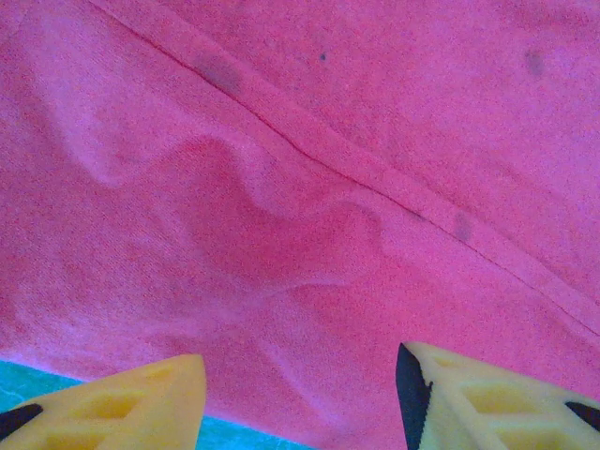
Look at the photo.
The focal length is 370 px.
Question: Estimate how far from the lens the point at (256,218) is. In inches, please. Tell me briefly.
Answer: In this image, the depth of the point at (256,218) is roughly 5.2 in.

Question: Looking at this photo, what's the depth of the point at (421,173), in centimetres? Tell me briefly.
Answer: The estimated depth of the point at (421,173) from the camera is 14.6 cm.

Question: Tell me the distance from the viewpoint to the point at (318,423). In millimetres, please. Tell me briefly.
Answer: In this image, the depth of the point at (318,423) is roughly 154 mm.

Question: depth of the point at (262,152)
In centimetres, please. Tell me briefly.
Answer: Measured from the camera, the point at (262,152) is 12.9 cm away.

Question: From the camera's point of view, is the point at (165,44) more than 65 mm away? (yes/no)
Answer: yes

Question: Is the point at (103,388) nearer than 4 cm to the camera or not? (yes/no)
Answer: no

